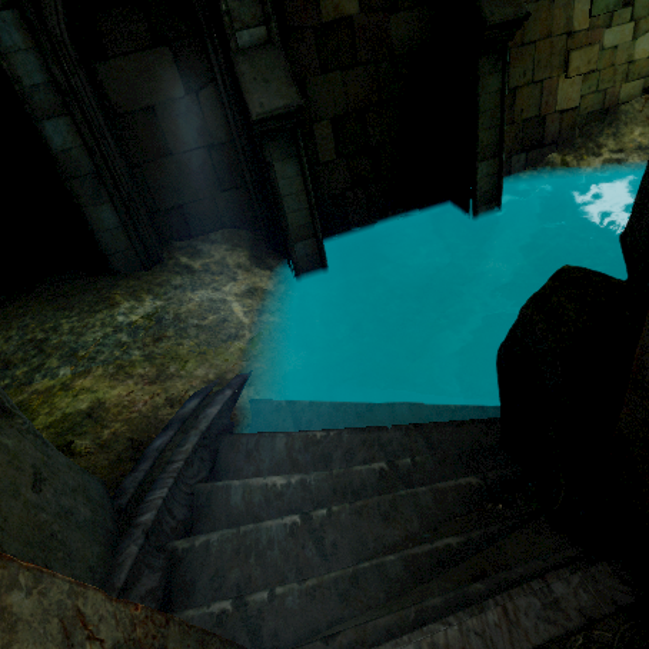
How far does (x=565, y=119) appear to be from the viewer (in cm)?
867

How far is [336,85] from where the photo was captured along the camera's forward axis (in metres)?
6.88

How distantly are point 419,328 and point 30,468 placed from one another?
5250 mm

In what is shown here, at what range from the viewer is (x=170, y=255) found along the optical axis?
25.2 ft

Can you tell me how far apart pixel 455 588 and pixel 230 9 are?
643 cm

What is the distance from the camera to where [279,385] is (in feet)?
19.5

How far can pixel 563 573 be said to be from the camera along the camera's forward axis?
7.35ft

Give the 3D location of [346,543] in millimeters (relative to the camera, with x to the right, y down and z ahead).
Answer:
(146, 1497, 3315)

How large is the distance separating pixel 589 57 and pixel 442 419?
7.52m

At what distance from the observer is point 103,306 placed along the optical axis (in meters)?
6.69

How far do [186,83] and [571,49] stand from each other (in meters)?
6.74

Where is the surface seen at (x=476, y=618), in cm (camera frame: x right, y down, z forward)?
(62, 120, 202)

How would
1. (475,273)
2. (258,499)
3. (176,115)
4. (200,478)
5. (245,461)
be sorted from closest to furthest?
(258,499), (200,478), (245,461), (176,115), (475,273)

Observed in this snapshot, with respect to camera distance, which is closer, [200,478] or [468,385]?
[200,478]

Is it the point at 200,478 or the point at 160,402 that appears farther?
the point at 160,402

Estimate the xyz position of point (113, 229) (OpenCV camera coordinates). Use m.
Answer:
(-3.26, -1.48, 6.87)

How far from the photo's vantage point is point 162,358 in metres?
6.01

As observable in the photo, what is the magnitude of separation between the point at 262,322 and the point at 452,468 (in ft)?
12.1

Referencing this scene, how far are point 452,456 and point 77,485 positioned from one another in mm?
2898

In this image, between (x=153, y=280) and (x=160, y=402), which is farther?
(x=153, y=280)

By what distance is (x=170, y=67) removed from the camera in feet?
20.8

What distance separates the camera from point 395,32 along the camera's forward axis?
6.66 m

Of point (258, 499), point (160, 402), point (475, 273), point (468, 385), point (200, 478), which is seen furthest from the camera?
point (475, 273)
